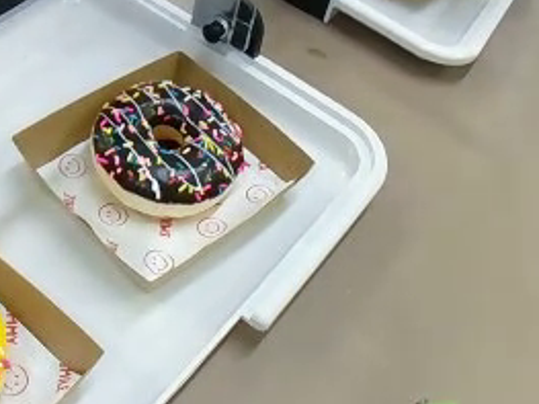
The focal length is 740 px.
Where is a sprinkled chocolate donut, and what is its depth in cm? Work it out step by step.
Pixel: (169, 152)
Edge pixels: (118, 98), (218, 198)
Size in pixels = √((218 - 118)² + (198 - 98)²) = 141 px
Actual size ≈ 8.8 cm
Depth = focal length × actual size / size in pixels = 740 × 8.8 / 141 = 46.2 cm
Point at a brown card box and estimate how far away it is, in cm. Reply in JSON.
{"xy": [15, 292], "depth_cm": 38.7}
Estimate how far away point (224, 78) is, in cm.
52.3
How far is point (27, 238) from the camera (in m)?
0.433
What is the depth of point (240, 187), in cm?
46.3
